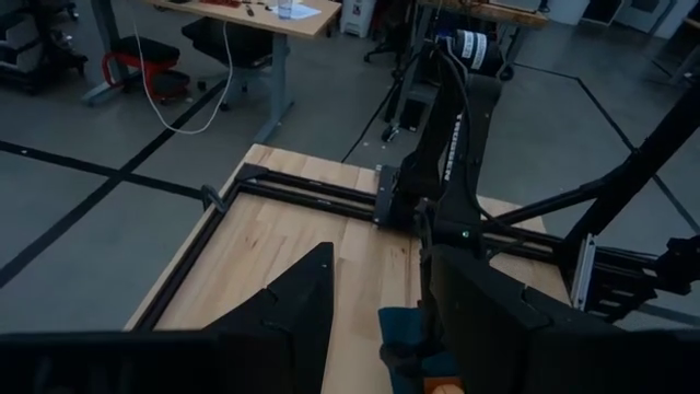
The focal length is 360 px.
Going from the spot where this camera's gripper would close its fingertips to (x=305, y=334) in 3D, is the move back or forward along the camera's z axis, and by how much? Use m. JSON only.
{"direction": "back", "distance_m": 0.042}

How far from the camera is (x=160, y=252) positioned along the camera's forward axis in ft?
5.376

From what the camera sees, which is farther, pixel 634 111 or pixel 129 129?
pixel 634 111

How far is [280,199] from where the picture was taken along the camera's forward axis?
79.1 centimetres

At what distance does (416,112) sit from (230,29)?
1.465 metres

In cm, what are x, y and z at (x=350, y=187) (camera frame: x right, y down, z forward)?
(-0.5, -3.0, 85.9)

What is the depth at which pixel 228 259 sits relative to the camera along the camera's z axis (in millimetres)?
654

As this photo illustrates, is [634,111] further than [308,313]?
Yes

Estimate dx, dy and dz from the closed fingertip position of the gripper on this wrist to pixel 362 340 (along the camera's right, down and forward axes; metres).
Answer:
(0.006, 0.211, 0.469)

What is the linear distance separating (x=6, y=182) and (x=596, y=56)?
679.4cm

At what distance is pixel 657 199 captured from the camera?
269.3cm

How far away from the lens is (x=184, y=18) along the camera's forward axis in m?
3.839

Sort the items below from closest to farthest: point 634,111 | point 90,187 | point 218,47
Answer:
point 90,187
point 218,47
point 634,111

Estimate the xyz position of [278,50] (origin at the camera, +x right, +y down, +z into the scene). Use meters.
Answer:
(-0.476, -0.960, 2.266)

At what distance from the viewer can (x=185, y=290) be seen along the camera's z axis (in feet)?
1.945

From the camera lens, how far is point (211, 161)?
7.184 ft

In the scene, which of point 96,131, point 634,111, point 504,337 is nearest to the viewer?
point 504,337

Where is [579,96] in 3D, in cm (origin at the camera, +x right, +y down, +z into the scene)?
(261.1, -119.1, 403.8)

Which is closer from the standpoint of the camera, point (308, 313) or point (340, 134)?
point (308, 313)

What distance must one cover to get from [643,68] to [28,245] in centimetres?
712.9

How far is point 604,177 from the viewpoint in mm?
641

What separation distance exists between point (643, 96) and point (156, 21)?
5.783m

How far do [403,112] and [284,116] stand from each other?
90.4 centimetres

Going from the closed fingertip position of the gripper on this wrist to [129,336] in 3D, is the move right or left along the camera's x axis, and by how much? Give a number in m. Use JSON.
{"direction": "left", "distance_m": 0.032}

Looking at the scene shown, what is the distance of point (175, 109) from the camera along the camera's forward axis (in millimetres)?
2554

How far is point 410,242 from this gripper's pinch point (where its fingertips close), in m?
0.665

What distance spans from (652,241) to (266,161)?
2.631 metres
